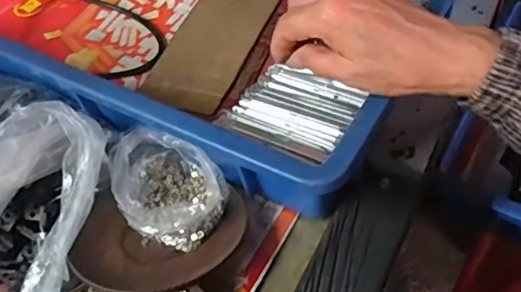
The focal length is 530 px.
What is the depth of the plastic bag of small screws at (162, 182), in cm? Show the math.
Edges: (109, 160), (225, 208)
Physical span ≈ 8.7 cm
Apparent span = √((225 − 109)² + (208 − 160)²) = 126 px
Distance from the camera = focal length × physical span / apparent span = 530 × 8.7 / 126 = 36.6 cm
